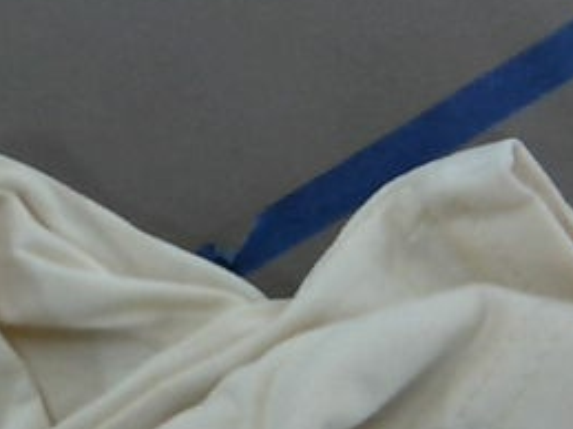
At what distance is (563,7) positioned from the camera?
0.21m

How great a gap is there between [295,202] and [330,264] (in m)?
0.02

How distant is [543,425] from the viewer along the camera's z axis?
19.7 centimetres

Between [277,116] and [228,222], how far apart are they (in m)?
0.03

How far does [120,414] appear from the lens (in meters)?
0.21

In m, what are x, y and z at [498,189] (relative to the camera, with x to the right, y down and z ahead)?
(0.040, -0.005, 0.204)

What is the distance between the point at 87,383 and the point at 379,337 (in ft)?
0.21

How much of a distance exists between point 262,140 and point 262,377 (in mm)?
49

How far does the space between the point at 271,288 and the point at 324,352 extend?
27 millimetres

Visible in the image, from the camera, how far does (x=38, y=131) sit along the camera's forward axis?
22.1 cm

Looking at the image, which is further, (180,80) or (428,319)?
(180,80)

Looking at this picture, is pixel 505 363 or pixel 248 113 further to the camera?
pixel 248 113

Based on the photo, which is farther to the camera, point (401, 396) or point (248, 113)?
point (248, 113)

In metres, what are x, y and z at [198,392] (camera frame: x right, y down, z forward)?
(-0.018, 0.035, 0.208)

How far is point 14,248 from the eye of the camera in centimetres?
20.9

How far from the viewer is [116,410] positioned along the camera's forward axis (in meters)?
0.21

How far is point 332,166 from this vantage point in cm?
21.7

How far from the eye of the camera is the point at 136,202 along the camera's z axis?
0.22 meters

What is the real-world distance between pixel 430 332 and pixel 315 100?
0.05 metres

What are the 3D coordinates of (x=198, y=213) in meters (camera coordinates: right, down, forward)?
(-0.019, 0.000, 0.220)

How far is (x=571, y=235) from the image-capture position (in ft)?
0.68
